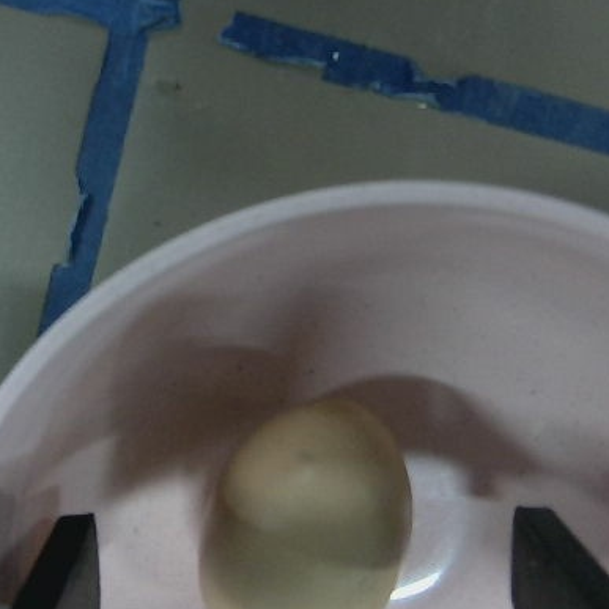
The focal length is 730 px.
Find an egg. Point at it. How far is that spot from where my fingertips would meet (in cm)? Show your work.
Where the fingertips would meet: at (299, 535), depth ≈ 16.0 cm
Egg: at (307, 531), depth ≈ 13.9 cm
Ahead = object depth - fingertip depth = 13.9 - 16.0 = -2.1 cm
Right of the fingertips ≈ 0.0 cm
Down from the fingertips ≈ -0.9 cm
Total distance = √(ahead² + right² + down²) = √((-2.1)² + 0.0² + (-0.9)²) = 2.3 cm
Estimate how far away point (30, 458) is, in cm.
12.7
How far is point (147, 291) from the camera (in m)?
0.16
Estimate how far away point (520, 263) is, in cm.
15.1
